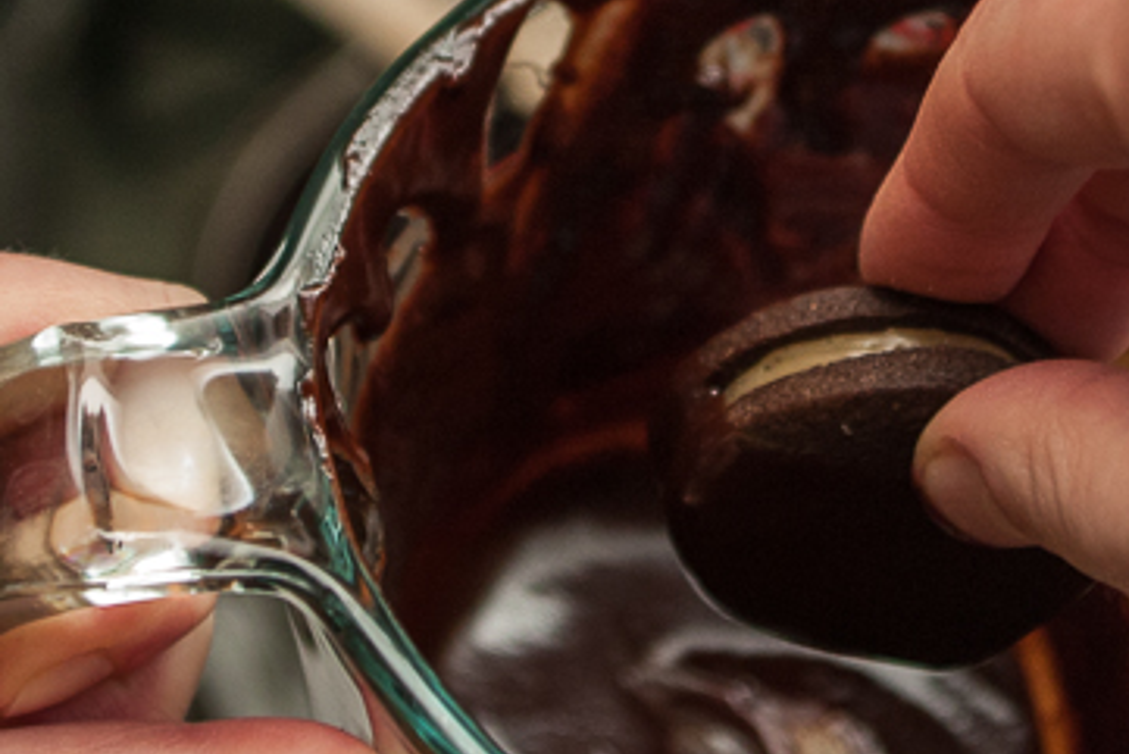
Between the spot at x=1114, y=467 and the chocolate coated cookie at x=845, y=480, which is nearer the lens?
Answer:
spot at x=1114, y=467
Which is nearer to the camera, would you say: the spot at x=564, y=696 or the spot at x=1055, y=86?
Answer:
spot at x=1055, y=86
Tell me the distance from the camera to the spot at x=86, y=236. I need it in cm. No need to be exact.
Answer:
29
Distance of the spot at x=86, y=236 relative to the chocolate coated cookie at x=845, y=480 in cm? No need to be exact.
Answer:
14
